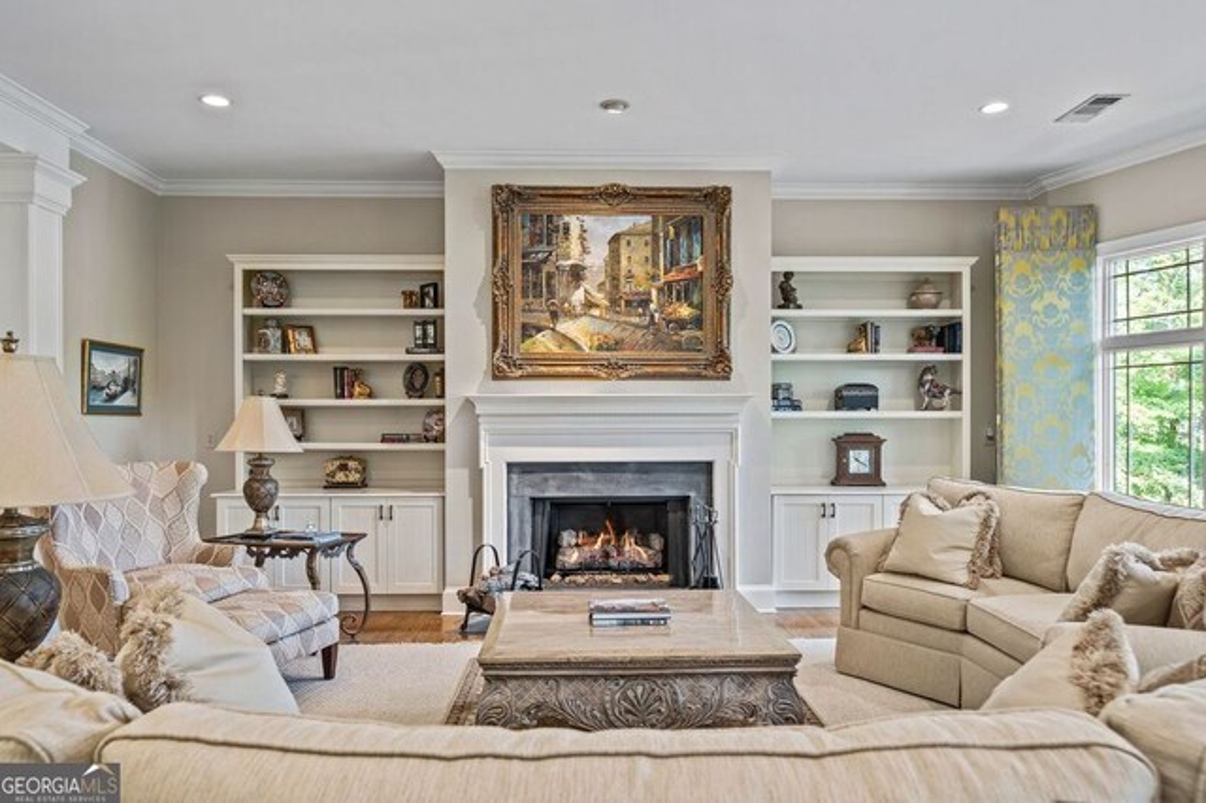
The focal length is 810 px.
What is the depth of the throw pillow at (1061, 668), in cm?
118.9
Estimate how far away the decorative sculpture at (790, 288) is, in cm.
552.3
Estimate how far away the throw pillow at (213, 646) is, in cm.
130.1
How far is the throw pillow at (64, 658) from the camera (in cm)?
114.5
